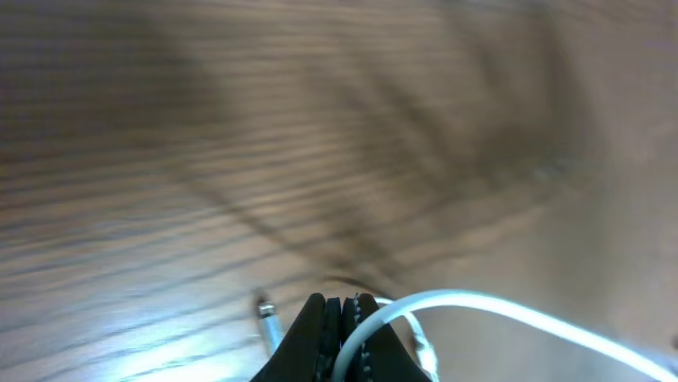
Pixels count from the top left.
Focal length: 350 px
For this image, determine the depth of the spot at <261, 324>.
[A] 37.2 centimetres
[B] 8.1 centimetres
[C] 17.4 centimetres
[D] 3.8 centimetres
C
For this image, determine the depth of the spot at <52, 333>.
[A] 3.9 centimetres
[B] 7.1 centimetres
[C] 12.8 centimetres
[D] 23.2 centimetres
C
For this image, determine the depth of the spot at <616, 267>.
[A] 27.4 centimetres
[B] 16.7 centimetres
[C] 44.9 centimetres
C
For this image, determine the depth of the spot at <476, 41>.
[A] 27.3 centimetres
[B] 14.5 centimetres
A
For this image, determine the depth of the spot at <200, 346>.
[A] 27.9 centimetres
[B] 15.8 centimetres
B
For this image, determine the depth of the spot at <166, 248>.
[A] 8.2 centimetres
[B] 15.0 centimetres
B
